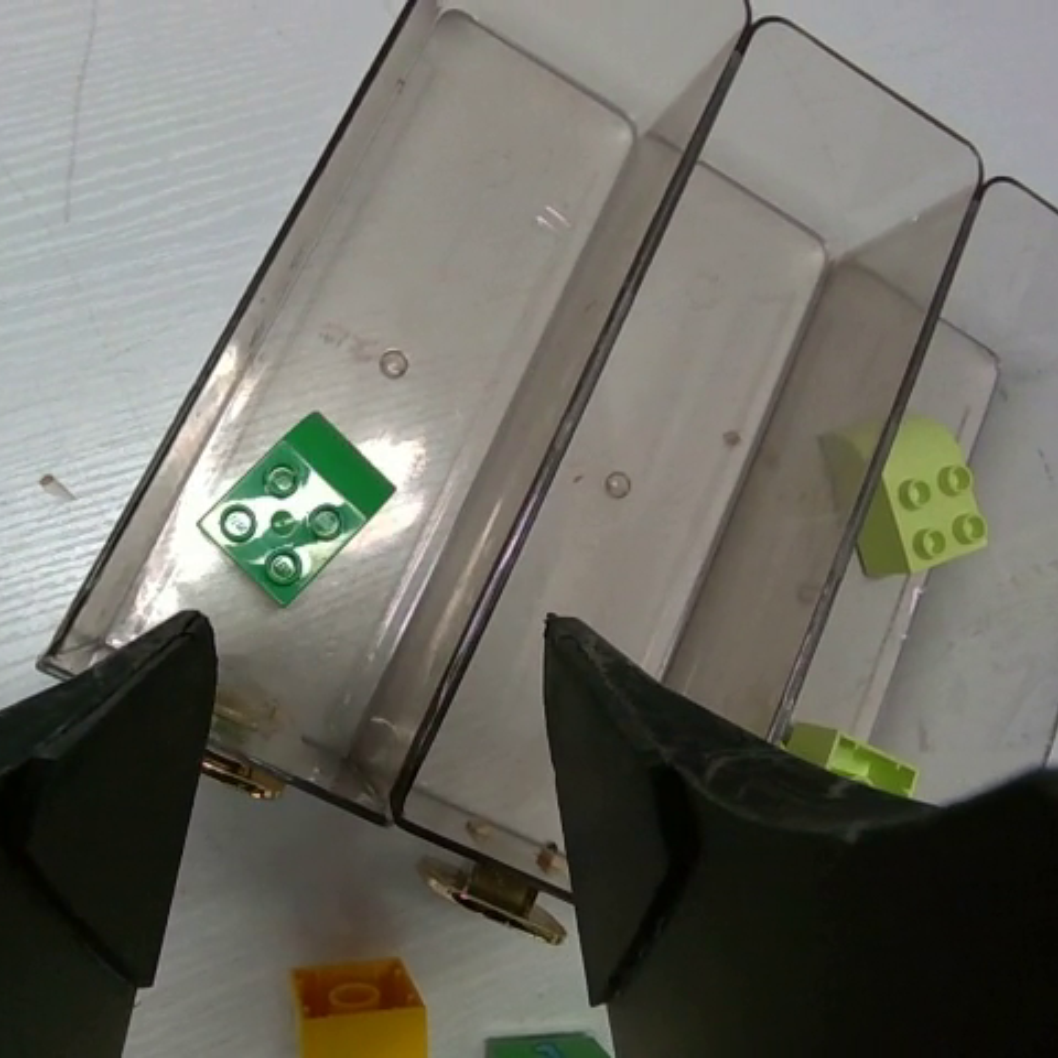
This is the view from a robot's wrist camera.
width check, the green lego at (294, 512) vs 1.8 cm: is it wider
Yes
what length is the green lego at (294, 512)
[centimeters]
4.4 cm
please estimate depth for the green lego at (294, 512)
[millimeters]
223 mm
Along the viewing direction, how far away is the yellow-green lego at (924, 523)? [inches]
10.6 in
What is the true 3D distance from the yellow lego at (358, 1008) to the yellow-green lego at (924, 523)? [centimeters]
21.9 cm
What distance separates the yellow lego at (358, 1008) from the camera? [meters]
0.214 m
